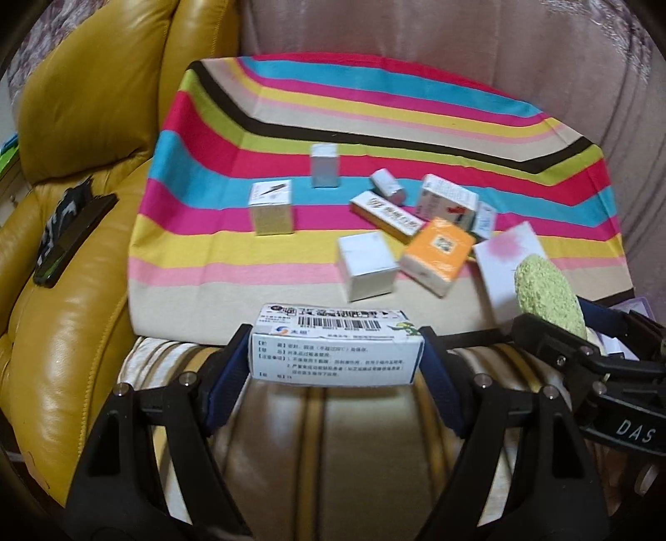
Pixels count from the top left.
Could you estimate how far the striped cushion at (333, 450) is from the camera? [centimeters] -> 10.3 cm.
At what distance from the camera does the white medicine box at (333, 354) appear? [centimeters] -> 9.8 cm.
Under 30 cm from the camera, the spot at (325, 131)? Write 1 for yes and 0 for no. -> 0
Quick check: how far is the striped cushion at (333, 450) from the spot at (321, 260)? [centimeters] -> 16.9 cm.
